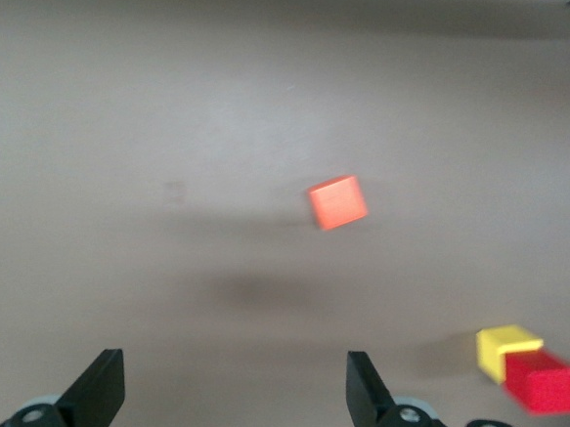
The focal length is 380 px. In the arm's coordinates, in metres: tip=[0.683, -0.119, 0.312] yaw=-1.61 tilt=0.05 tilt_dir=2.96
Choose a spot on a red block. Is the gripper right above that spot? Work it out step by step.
Red block: pixel (538, 377)
Where the gripper would land: (253, 231)
Gap right in the picture: about 0.300 m
Gap up in the picture: about -0.145 m
Picture right, in the arm's axes = (cos(yaw), sin(yaw)) = (cos(-1.61), sin(-1.61)) = (-0.039, -0.999)
Picture up, in the arm's axes = (-sin(yaw), cos(yaw)) = (0.999, -0.039)
Move = gap right * picture right + gap up * picture up = 0.300 * (-0.039, -0.999) + (-0.145) * (0.999, -0.039) = (-0.157, -0.294) m
Goal = tip + move = (0.683, -0.119) + (-0.157, -0.294) = (0.526, -0.413) m
Distance to move = sqrt((-0.157)^2 + (-0.294)^2) = 0.333 m
Lined up (within 0.02 m)? 0.333 >= 0.02, so no
